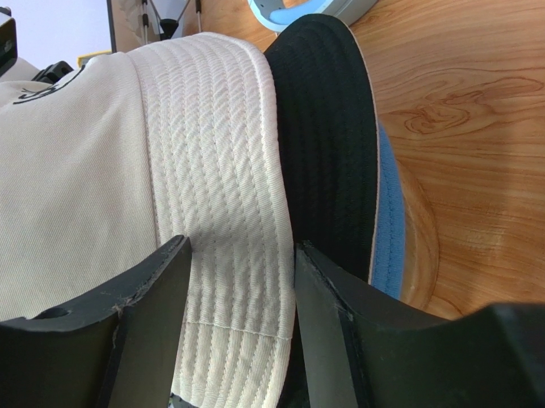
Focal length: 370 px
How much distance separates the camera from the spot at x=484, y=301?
It's 212 millimeters away.
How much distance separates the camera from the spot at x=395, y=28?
It's 279 millimeters away.
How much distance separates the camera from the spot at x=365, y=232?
It's 132 millimeters away.
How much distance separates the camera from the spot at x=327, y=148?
It's 141 millimeters away.
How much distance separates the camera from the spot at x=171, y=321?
It's 114 millimeters away.
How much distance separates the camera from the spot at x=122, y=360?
It's 69 millimeters away.
